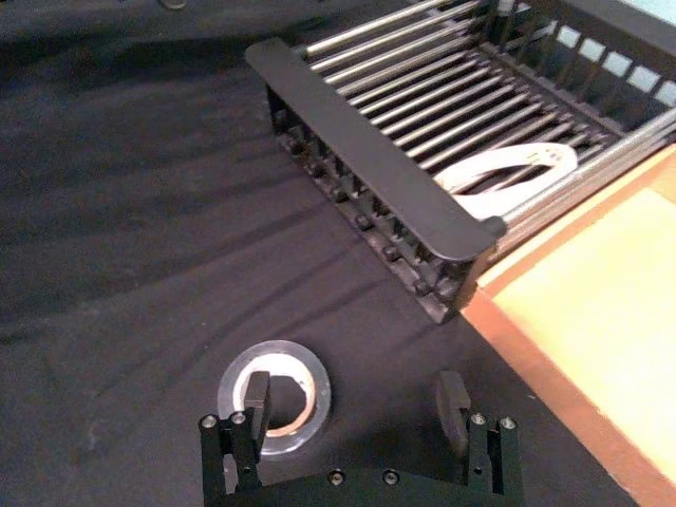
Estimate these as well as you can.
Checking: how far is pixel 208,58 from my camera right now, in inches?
about 17.2 in

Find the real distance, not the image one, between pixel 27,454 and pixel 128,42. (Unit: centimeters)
about 42.1 cm

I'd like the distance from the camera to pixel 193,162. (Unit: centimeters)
about 35.1 cm

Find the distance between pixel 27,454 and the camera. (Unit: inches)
about 9.0 in

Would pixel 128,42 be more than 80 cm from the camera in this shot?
nope

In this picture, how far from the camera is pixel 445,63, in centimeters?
about 40.5 cm

